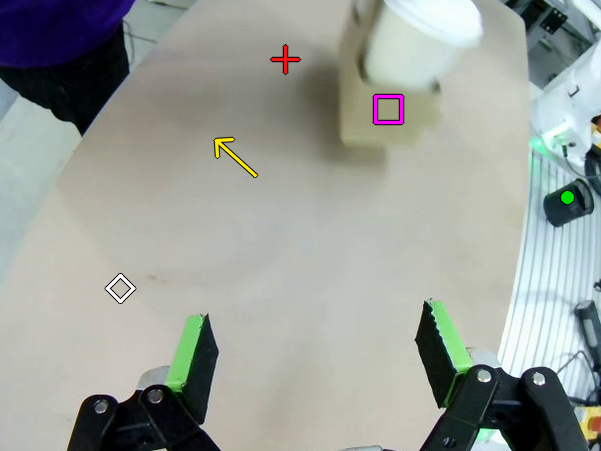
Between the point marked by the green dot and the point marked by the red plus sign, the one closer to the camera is the point marked by the red plus sign.
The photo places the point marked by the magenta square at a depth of 0.36 metres.
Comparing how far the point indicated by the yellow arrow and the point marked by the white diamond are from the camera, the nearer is the point marked by the white diamond.
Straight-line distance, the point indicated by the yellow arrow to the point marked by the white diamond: 0.20 metres.
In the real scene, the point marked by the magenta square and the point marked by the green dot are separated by 0.56 metres, point to point.
